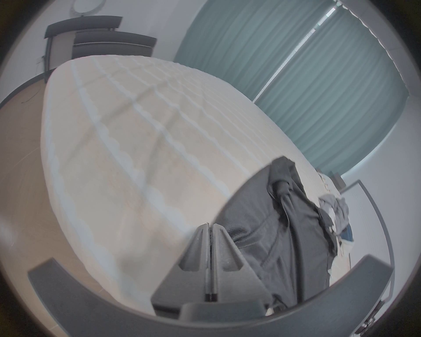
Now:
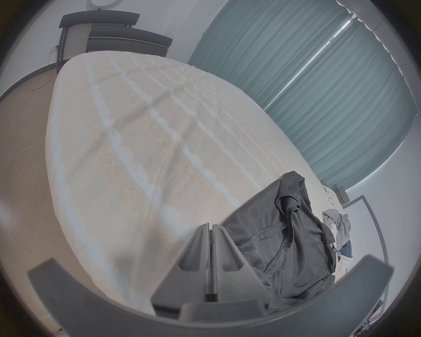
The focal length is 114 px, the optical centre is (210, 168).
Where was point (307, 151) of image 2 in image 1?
[299, 139]
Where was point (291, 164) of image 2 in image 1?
[281, 150]
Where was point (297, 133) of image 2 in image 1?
[288, 123]
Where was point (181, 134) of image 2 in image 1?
[165, 124]
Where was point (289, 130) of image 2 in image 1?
[280, 120]
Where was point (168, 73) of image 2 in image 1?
[152, 71]
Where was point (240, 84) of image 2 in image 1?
[228, 78]
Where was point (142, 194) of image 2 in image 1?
[127, 177]
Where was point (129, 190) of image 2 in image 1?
[115, 174]
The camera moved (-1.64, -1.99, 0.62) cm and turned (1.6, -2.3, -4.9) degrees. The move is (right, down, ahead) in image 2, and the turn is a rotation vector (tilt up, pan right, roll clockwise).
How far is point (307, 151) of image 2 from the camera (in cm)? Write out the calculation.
Match in image 1: (299, 139)
Lens distortion: too large to triangulate
Depth ≈ 122.7 cm
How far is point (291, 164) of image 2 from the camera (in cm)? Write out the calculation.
Match in image 1: (281, 150)
Lens distortion: too large to triangulate
Depth ≈ 46.2 cm
